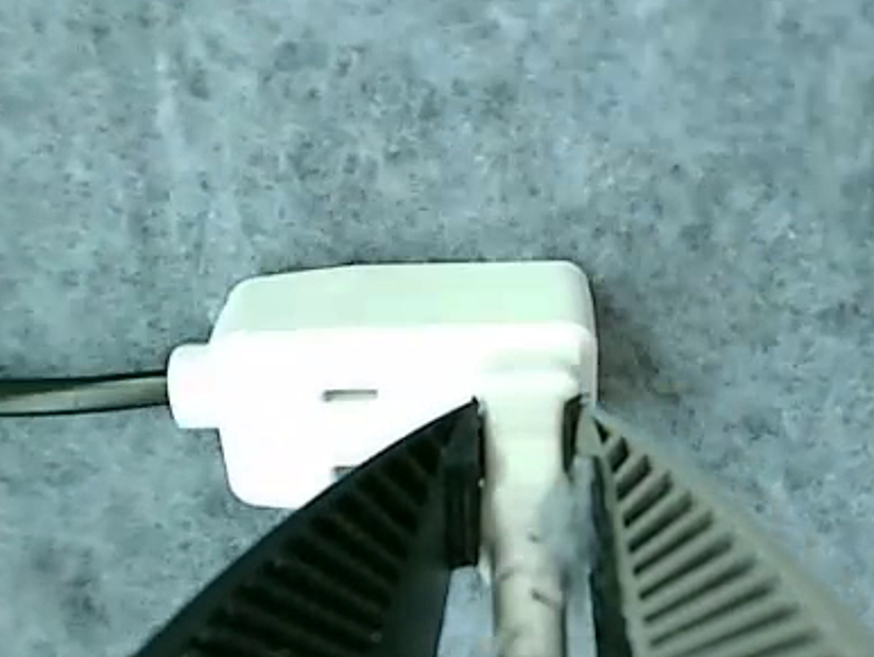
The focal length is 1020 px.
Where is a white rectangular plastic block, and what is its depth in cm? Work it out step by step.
Location: (320, 365)
Edges: (183, 426), (584, 278)
Size in the image = √((584 − 183)² + (426 − 278)²) = 427 px
Real size ≈ 5.8 cm
Depth = focal length × real size / size in the image = 1020 × 5.8 / 427 = 13.9 cm
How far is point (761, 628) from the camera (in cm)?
9.0
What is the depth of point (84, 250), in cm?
13.7
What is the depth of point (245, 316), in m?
0.132
